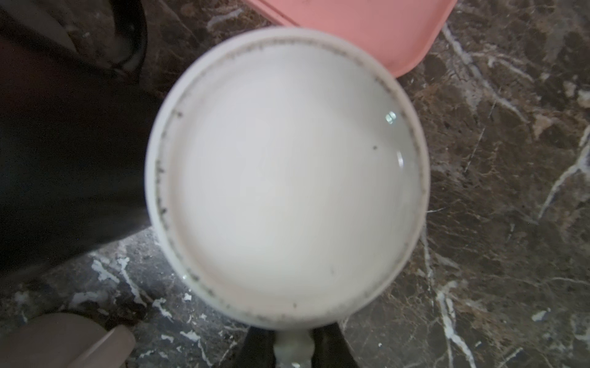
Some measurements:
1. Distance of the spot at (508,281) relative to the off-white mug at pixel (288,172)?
roughly 19.2 cm
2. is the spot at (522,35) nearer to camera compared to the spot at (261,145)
No
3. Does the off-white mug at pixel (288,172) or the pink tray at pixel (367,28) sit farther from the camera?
That's the pink tray.
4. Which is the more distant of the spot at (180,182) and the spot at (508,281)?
The farther one is the spot at (508,281).
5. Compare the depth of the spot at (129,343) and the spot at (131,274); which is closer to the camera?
The spot at (129,343), by the look of it.
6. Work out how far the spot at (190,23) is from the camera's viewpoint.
The camera is 12.6 cm from the spot at (190,23).
